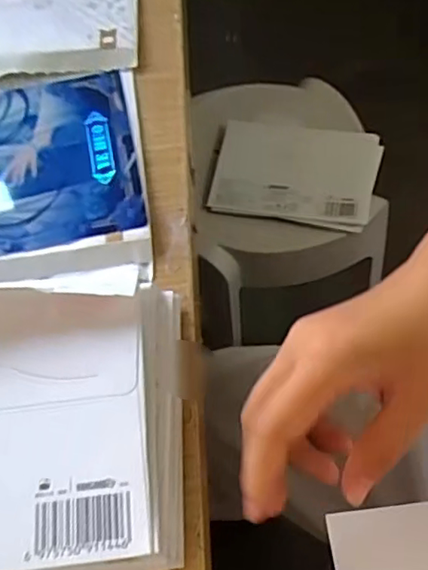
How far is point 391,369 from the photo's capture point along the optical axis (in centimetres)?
22.2

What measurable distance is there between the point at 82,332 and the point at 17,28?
8.22 inches

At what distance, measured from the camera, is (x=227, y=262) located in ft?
2.244

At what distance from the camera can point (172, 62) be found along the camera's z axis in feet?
1.209

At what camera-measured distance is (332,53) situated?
1683mm

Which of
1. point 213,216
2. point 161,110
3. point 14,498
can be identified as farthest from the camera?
point 213,216

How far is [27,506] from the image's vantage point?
0.219 metres

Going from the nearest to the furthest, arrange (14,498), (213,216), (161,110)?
(14,498) < (161,110) < (213,216)

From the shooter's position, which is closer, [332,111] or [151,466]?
[151,466]

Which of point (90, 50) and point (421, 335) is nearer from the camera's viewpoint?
point (421, 335)

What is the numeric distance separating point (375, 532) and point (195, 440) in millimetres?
92

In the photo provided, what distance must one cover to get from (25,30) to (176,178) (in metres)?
0.131

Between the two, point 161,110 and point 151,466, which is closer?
point 151,466

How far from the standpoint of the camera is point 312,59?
171.9cm

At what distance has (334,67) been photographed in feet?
5.650

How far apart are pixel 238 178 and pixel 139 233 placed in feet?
1.365

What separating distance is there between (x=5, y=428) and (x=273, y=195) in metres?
0.506

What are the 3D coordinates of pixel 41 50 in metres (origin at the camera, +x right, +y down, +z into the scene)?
(-0.093, -0.123, 0.375)

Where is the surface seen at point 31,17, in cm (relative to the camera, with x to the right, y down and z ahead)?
(-10.0, -14.4, 38.8)

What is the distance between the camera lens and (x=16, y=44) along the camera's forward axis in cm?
37.6

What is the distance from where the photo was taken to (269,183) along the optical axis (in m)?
0.700

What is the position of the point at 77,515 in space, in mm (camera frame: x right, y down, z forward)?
(-52, 88, 215)

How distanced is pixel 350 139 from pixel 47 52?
43.0 cm
